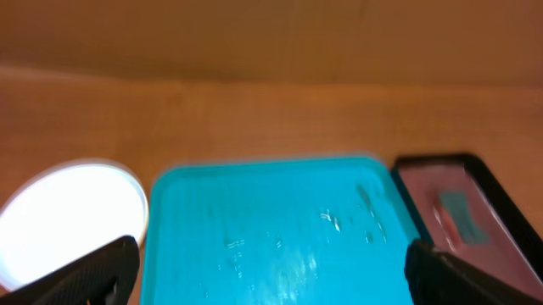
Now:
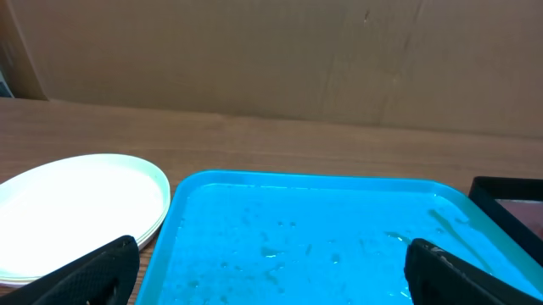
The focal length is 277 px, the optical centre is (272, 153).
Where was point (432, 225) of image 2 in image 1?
[356, 201]
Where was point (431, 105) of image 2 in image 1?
[384, 60]
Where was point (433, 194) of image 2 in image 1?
[364, 168]
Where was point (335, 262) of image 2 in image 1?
[280, 245]
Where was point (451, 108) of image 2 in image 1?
[403, 61]
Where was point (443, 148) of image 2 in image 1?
[387, 109]
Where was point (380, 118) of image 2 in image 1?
[336, 74]
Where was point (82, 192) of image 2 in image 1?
[70, 204]
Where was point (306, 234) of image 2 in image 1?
[259, 222]
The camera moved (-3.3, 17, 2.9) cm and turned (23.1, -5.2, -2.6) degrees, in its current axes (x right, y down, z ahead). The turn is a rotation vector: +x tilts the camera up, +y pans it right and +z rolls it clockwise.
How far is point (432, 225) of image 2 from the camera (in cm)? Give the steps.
Match in image 1: (356, 201)
Lens distortion: small
Corrected for the turn = (356, 201) rotated by (-23.1, 5.2, 2.6) degrees = (397, 343)
Parallax in y = 343 − 225 = 118 px
Pixels from centre = 343 − 153 = 190 px
Depth = (focal length × move down − pixels from centre × move ahead) / parallax = (277 × 17 − 190 × 2.9) / 118 = (4709 − 551) / 118 = 4158 / 118 = 35.2 cm
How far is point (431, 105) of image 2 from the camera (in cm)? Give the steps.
Match in image 1: (384, 60)
Lens distortion: small
Corrected for the turn = (384, 60) rotated by (-23.1, 5.2, 2.6) degrees = (410, 179)
Parallax in y = 179 − 105 = 74 px
Pixels from centre = 179 − 153 = 26 px
Depth = (focal length × move down − pixels from centre × move ahead) / parallax = (277 × 17 − 26 × 2.9) / 74 = (4709 − 75.4) / 74 = 4633.6 / 74 = 62.6 cm
